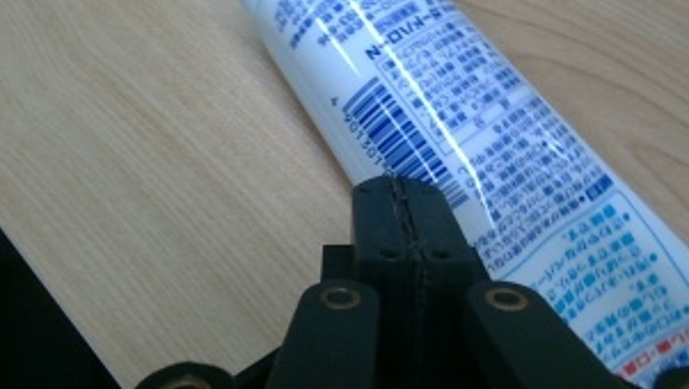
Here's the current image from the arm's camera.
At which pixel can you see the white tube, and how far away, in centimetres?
column 461, row 117, 11.2 cm
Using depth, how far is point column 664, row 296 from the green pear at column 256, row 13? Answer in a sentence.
I can't see the green pear here.
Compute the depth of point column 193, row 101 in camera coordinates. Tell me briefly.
Depth: 14.6 cm.
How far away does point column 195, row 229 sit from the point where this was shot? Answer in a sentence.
It's about 13.6 cm away.
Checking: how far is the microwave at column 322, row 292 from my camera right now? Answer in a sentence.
I can't spot any microwave.
